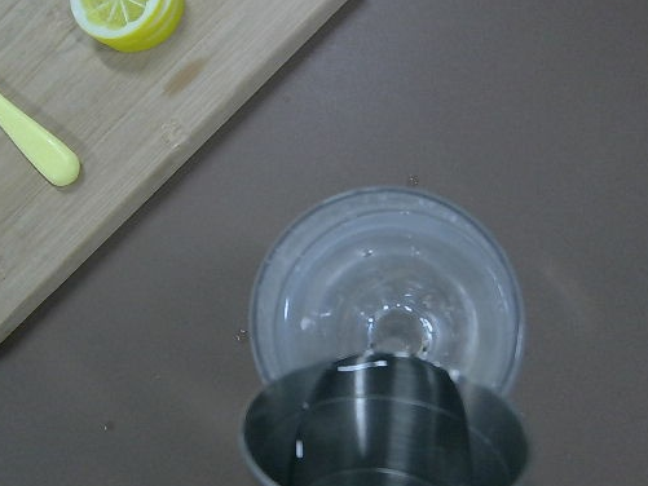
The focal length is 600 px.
[request] I need to know if the spot at [259, 238] is closer than 10 cm to the camera. (yes/no)
[reply] No
[request] Estimate how far from the lens the spot at [214, 113] is. No need to be exact.
[reply] It's about 35 cm away.
[request] Which is farther away in this picture, the spot at [518, 325] or the spot at [105, 204]?
[reply] The spot at [105, 204].
[request] How far into the scene is the spot at [44, 454], counting from the camera? No need to be exact.
[reply] It's roughly 35 cm from the lens.
[request] Estimate depth: the spot at [71, 119]. No need to be exact.
[reply] I'd estimate 36 cm.
[request] If I drew a straight line from the spot at [518, 325] to the spot at [214, 113], how long would it be? No need to be exact.
[reply] Close to 24 cm.
